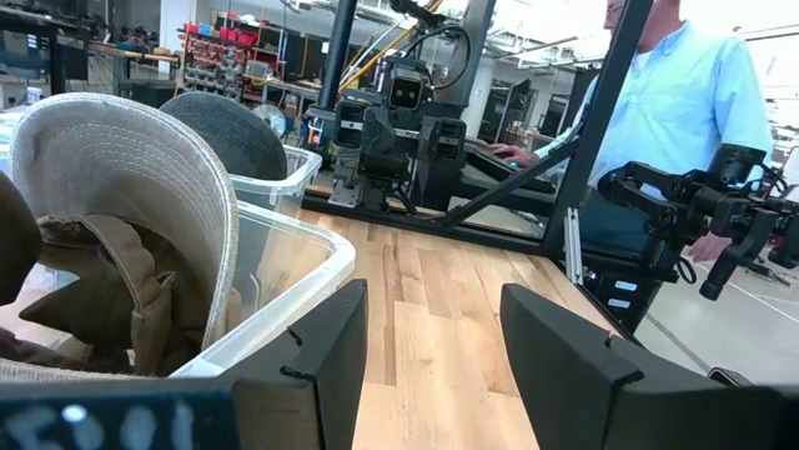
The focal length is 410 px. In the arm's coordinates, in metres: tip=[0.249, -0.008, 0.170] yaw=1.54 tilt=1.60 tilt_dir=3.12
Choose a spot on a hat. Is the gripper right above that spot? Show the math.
Hat: at (109, 160)
Spot straight below the gripper: below the picture
Error right in the picture ≈ -0.163 m
Error up in the picture ≈ 0.108 m
Picture right, in the arm's axes = (cos(yaw), sin(yaw)) = (cos(1.54), sin(1.54)) = (0.031, 1.000)
Picture up, in the arm's axes = (-sin(yaw), cos(yaw)) = (-1.000, 0.031)
Move = error right · picture right + error up · picture up = -0.163 · (0.031, 1.000) + 0.108 · (-1.000, 0.031) = (-0.113, -0.160) m
Goal = tip + move = (0.249, -0.008) + (-0.113, -0.160) = (0.136, -0.168) m
Length of the move = √((-0.113)² + (-0.160)²) = 0.196 m
Lined up (within 0.02 m)? 0.196 ≥ 0.02, so no
